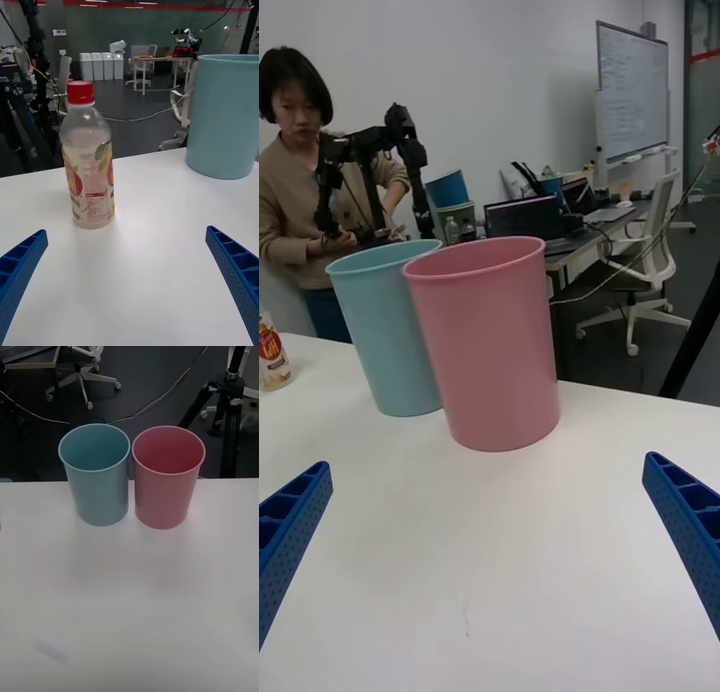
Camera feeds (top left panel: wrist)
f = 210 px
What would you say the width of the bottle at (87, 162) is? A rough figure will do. Somewhere near 65 mm.
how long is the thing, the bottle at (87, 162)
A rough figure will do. I'd say 205 mm.
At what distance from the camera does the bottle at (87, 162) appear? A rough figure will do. 267 mm or so.
